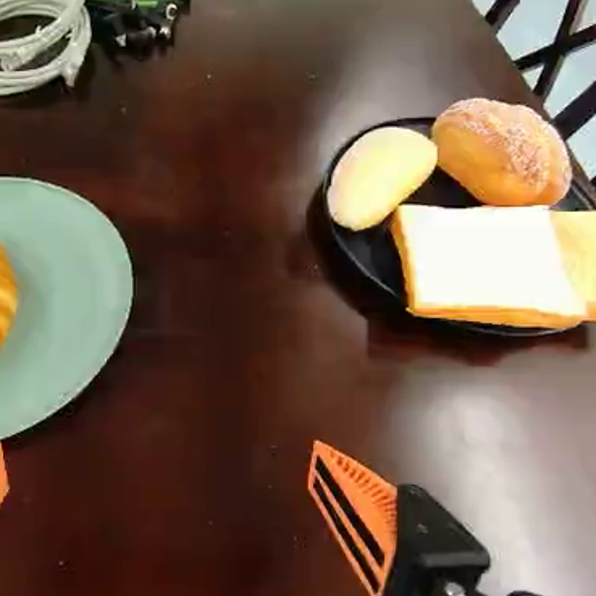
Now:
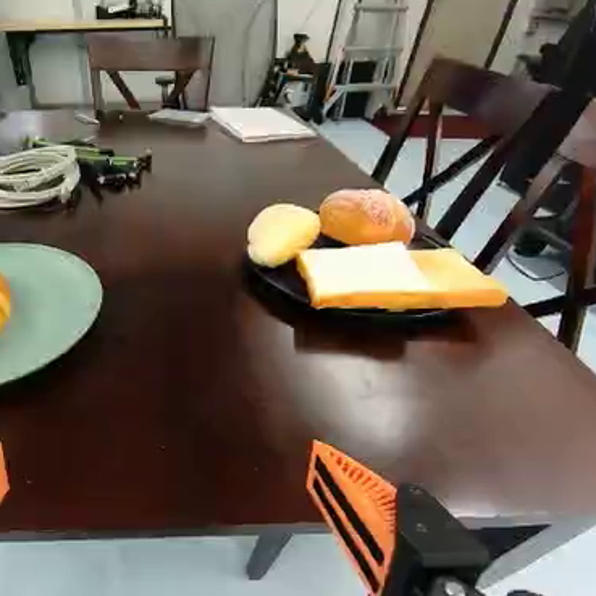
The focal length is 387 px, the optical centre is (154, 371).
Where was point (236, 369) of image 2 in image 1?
[298, 404]
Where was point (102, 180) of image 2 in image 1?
[123, 40]
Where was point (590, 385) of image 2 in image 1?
out of view
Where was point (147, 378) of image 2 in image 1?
[189, 416]
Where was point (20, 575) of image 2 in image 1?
hidden
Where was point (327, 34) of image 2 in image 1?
out of view
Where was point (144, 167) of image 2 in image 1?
[181, 9]
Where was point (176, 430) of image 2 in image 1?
[224, 498]
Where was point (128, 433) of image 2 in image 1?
[168, 500]
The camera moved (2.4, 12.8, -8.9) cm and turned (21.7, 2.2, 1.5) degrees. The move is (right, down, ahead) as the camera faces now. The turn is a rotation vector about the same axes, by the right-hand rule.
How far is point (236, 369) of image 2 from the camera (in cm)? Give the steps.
Match in image 1: (298, 404)
Lens distortion: small
Corrected for the turn = (298, 404) rotated by (-21.7, -2.2, -1.5) degrees = (299, 559)
Shift in y = 559 - 369 = 190 px
Pixels from centre = 559 - 371 = 188 px
Depth = (focal length · move down - pixels from centre · move ahead) / shift = (387 · 12.8 - 188 · (-8.9)) / 190 = (4953.6 - (-1673.2)) / 190 = 6626.8 / 190 = 34.9 cm
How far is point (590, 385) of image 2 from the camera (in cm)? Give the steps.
Match in image 1: out of view, so can't triangulate
Depth by eye ≈ 33.4 cm
